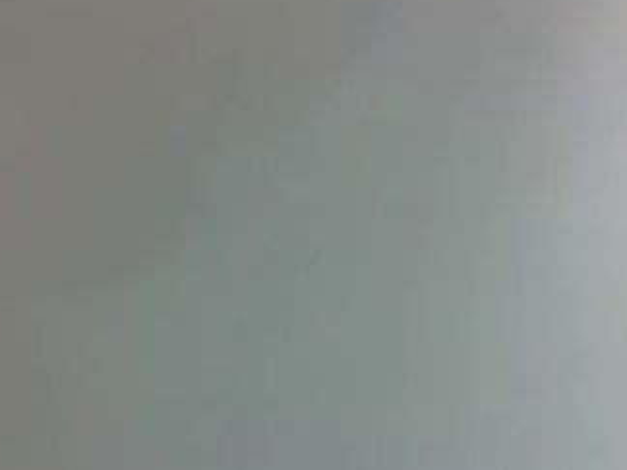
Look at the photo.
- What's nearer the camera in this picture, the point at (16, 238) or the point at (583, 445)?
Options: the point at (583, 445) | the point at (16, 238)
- the point at (583, 445)
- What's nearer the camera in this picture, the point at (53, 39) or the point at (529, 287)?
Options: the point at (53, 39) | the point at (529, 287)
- the point at (529, 287)
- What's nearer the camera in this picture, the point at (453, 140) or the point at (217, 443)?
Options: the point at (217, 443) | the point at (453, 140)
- the point at (217, 443)
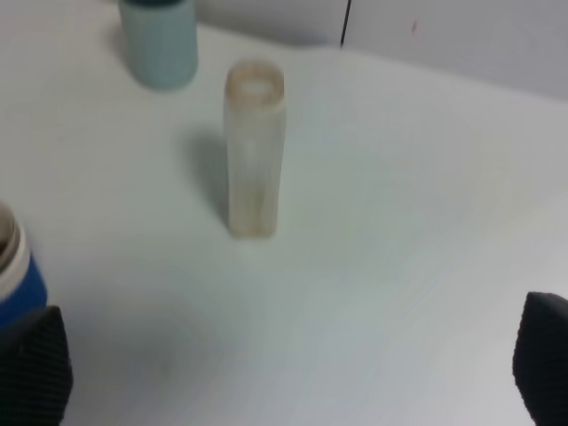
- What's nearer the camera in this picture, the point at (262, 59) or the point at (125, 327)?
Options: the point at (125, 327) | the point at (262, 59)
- the point at (125, 327)
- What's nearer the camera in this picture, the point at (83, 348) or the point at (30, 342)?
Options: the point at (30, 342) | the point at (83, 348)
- the point at (30, 342)
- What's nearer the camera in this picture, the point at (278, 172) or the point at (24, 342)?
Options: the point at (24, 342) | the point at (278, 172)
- the point at (24, 342)
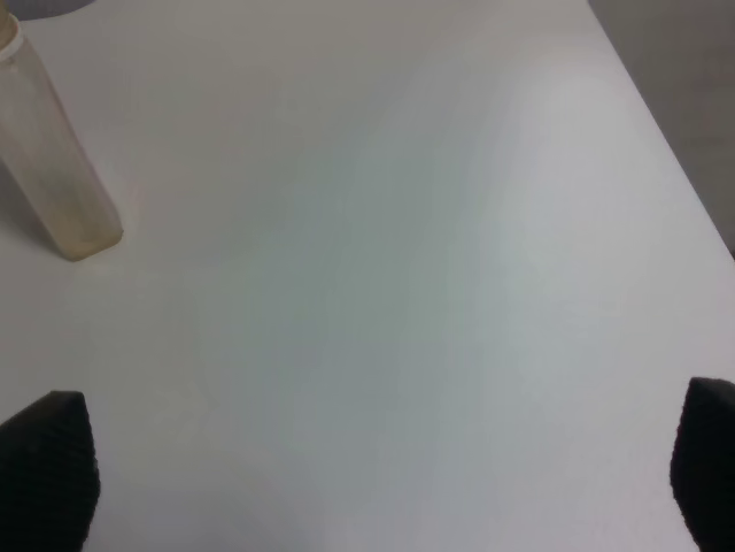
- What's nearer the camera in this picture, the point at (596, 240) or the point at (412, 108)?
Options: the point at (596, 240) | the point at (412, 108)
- the point at (596, 240)
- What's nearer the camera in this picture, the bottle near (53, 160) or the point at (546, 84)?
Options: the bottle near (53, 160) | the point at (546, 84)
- the bottle near (53, 160)
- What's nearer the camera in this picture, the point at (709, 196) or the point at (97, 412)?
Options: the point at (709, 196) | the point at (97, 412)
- the point at (97, 412)
